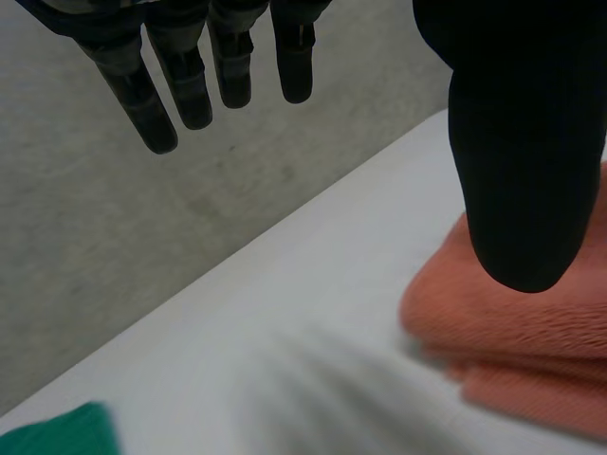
Q1. What's the distance to the surface at column 367, row 394 from the camera position?
A1. approx. 24.6 centimetres

Q2. I'd like the distance from the camera to the surface at column 148, row 178.
A2. approx. 62.4 centimetres

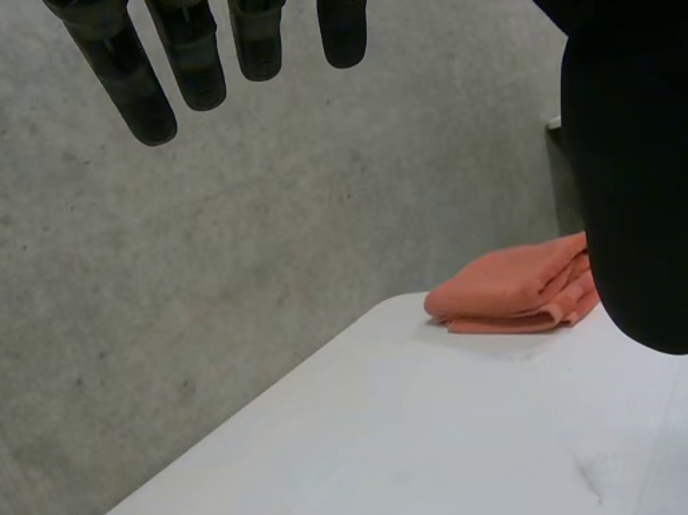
Q3. What's the distance to the surface at column 321, row 432 from the camera position?
A3. approx. 60.0 centimetres

Q4. I'd like the distance from the camera to the surface at column 295, row 268.
A4. approx. 87.3 centimetres

